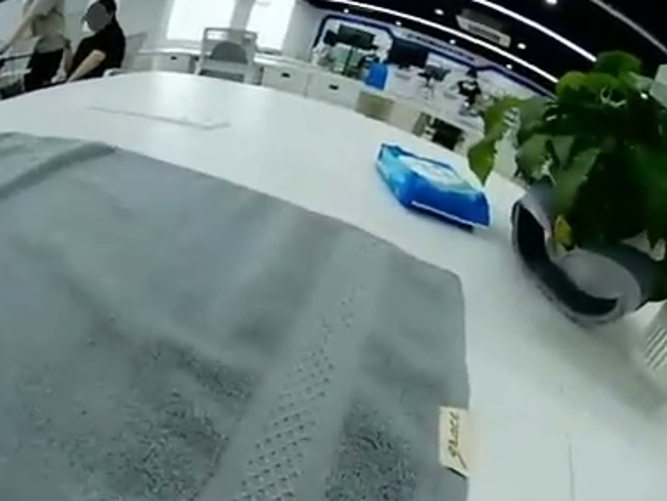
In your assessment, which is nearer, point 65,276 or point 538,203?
point 65,276

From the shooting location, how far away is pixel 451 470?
12.8cm

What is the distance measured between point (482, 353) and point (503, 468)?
8.1 cm

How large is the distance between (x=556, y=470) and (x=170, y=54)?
3541 millimetres

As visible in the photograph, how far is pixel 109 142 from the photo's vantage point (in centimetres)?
35.9

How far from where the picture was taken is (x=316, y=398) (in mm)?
141

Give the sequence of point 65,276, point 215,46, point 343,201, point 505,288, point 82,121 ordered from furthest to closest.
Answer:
point 215,46
point 82,121
point 343,201
point 505,288
point 65,276

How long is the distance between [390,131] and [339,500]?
0.785m

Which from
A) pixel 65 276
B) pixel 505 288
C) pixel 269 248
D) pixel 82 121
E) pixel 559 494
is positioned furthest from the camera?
pixel 82 121

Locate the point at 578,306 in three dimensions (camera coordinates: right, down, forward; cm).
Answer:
(24.2, 4.0, 30.3)

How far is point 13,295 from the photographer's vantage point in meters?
0.137

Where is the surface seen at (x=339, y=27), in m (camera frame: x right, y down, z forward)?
(0.111, -3.447, 4.858)

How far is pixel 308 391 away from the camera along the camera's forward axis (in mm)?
143

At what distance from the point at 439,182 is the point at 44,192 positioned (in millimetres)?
386

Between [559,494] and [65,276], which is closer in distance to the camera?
[559,494]

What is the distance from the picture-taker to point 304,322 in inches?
7.08

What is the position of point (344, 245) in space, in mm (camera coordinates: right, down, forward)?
(8, -4, 262)

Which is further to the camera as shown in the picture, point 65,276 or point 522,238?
point 522,238

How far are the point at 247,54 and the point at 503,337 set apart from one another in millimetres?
2947

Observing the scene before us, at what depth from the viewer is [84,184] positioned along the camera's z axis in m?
0.259

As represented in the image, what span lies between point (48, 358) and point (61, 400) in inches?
0.97

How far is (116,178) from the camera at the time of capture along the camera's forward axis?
0.905 feet

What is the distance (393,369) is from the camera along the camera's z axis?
16.8 cm
